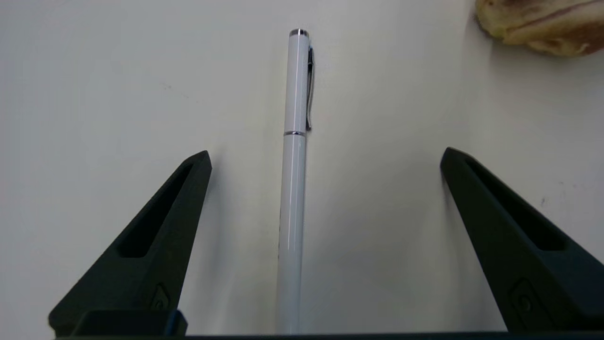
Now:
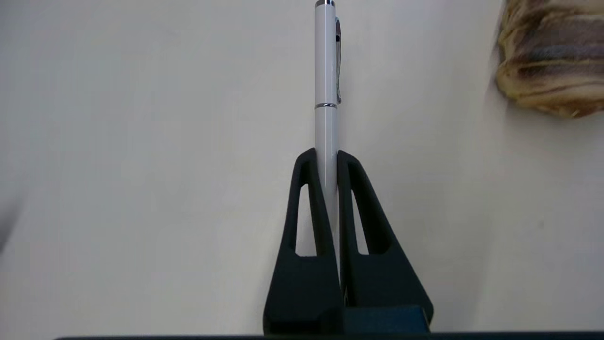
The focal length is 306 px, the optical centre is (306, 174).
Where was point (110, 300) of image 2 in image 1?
out of view
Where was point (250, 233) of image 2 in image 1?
hidden
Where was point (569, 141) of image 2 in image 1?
[572, 88]
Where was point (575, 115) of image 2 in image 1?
[583, 50]
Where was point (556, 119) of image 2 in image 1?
[555, 61]
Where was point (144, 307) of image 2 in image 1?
out of view
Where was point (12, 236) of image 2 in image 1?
out of view
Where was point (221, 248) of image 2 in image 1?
hidden
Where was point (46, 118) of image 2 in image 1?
out of view
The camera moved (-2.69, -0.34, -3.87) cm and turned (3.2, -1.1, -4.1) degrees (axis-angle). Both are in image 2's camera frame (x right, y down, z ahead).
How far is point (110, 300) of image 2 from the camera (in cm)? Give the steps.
Match in image 1: out of view, so can't triangulate
Depth by eye: about 16.7 cm
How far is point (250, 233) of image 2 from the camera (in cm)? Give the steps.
Match in image 1: hidden, so can't triangulate
Depth by eye: about 17.0 cm
